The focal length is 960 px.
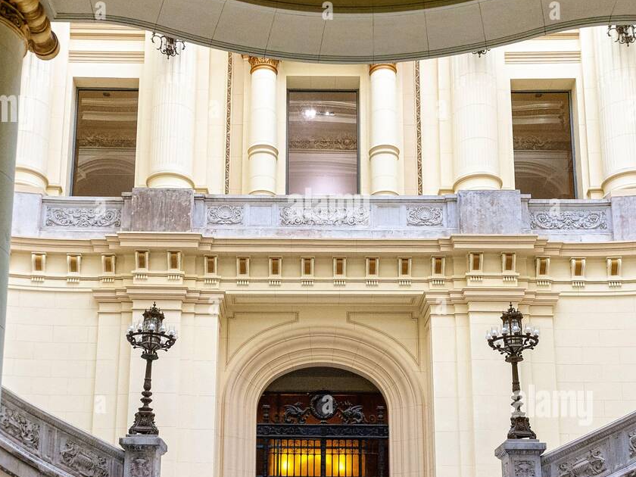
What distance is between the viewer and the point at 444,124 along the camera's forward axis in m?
20.0

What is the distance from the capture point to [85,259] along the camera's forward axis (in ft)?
59.9

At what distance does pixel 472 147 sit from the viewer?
19.0 m

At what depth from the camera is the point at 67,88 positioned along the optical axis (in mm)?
20563

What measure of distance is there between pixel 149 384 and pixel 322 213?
6055mm

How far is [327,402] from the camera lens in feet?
64.2

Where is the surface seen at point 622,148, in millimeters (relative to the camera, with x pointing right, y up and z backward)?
(6070, 1802, -19054)

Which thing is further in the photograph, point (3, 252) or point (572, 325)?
point (572, 325)

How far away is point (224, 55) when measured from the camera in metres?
20.5

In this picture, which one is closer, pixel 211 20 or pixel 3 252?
pixel 3 252

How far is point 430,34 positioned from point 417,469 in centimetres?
1191

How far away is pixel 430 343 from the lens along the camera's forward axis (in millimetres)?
17936

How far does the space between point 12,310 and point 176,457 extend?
167 inches

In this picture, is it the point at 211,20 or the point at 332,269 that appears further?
the point at 332,269

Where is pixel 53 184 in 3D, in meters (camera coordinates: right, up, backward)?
(-5.37, 1.10, -19.55)

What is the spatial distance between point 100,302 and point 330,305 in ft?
14.3

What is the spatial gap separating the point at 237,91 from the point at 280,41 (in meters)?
12.9

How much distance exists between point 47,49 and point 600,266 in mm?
13365

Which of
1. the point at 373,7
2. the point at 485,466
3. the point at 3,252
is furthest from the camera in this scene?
the point at 485,466

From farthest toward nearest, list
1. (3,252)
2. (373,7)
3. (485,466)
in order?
(485,466) > (373,7) > (3,252)

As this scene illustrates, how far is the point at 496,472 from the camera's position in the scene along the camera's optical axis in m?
16.7

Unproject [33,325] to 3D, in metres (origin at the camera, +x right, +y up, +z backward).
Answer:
(-5.30, -1.62, -17.94)

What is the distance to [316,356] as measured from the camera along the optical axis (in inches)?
746
